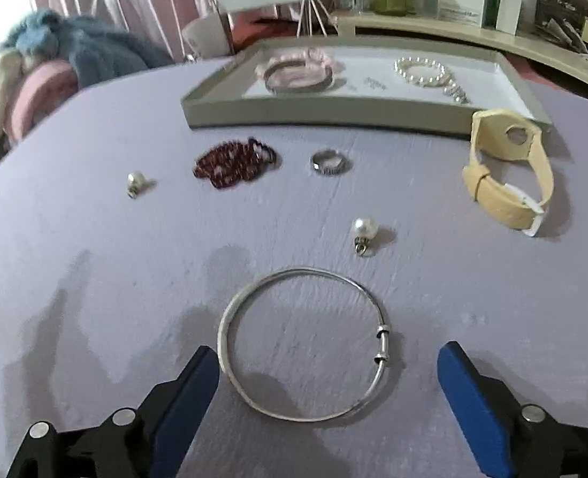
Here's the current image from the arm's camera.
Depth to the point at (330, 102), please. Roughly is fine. 221 mm
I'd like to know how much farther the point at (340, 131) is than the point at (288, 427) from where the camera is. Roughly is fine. 126 mm
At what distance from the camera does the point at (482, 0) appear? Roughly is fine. 493 mm
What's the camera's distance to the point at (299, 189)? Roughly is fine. 195 mm
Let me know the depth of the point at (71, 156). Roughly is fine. 311 mm
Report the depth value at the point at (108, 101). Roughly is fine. 418 mm
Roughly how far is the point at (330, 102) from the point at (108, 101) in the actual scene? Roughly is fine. 386 mm
